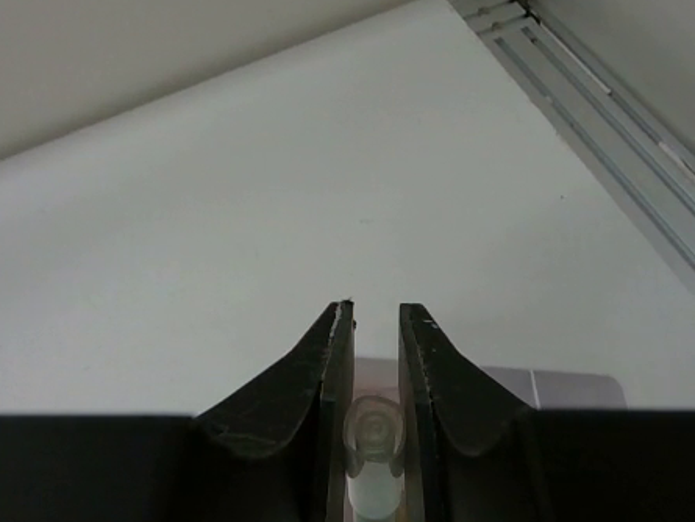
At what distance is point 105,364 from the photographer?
461 mm

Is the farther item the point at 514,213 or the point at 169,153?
the point at 169,153

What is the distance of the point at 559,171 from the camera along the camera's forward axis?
1.566 feet

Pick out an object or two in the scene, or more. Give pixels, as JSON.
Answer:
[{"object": "pale grey pen", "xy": [374, 483]}]

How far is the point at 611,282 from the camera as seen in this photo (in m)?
0.42

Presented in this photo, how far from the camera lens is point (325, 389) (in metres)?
0.09

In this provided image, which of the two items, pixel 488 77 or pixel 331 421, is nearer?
pixel 331 421

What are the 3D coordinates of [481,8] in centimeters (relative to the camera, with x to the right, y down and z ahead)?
(14.3, -26.8, 63.5)

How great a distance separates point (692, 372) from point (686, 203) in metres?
0.15

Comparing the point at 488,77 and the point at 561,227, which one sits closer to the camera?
the point at 561,227

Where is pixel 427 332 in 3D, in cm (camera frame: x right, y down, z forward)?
(1.6, 1.4, 12.0)

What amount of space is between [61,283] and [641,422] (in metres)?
0.54

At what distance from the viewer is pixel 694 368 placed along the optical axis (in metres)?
0.38

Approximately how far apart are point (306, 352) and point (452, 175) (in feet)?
1.33

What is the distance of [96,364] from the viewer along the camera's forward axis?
46.3 centimetres

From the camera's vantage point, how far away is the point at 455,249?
456 millimetres

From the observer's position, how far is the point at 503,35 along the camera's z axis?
60.9cm

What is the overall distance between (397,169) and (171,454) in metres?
0.48
